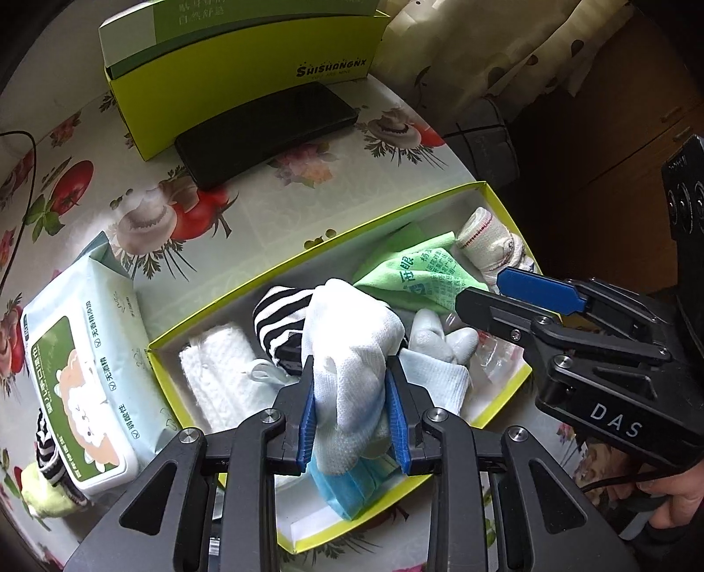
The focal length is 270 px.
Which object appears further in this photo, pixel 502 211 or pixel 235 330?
pixel 502 211

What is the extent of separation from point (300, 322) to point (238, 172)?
0.14 m

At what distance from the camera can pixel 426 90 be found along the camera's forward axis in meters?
0.31

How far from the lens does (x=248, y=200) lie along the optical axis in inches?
7.31

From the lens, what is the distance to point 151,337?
0.14 metres

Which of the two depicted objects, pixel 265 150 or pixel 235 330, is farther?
pixel 265 150

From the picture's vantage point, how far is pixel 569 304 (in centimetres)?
11.7

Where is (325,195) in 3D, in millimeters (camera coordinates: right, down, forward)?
(-19, -78, 202)

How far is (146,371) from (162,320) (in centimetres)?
5.0

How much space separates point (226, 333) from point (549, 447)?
1.089 ft

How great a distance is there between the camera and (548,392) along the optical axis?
0.07 metres

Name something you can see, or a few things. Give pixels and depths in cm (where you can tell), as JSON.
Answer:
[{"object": "knitted white sock", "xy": [352, 352], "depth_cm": 8.7}, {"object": "wipes pack", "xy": [83, 365]}, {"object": "flowered tablecloth", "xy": [281, 206], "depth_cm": 19.1}, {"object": "fluffy white towel", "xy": [216, 374], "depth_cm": 12.9}, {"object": "black phone", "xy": [263, 131], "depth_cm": 19.3}]

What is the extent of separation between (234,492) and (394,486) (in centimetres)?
13.1

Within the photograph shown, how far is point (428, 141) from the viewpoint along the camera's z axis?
0.24 meters

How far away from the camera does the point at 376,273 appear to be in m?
0.17

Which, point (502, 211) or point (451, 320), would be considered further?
point (502, 211)

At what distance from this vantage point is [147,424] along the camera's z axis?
0.09 meters

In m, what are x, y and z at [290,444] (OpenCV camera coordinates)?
(-0.018, 0.045, 0.071)
